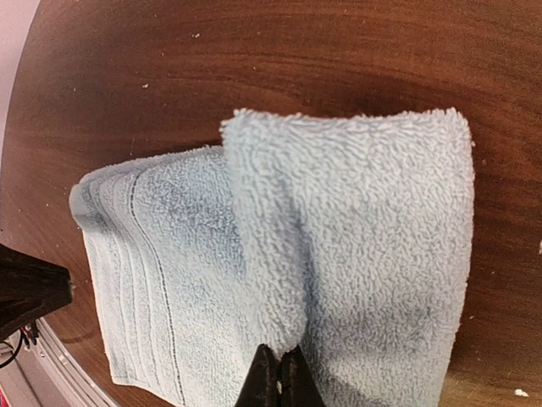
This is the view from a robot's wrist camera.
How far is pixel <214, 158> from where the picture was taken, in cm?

11.5cm

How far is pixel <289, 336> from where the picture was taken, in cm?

8.1cm

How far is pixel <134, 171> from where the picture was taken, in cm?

14.0cm

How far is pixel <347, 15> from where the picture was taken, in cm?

10.6cm

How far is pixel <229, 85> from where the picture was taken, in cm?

13.3cm

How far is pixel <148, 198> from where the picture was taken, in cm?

13.2cm

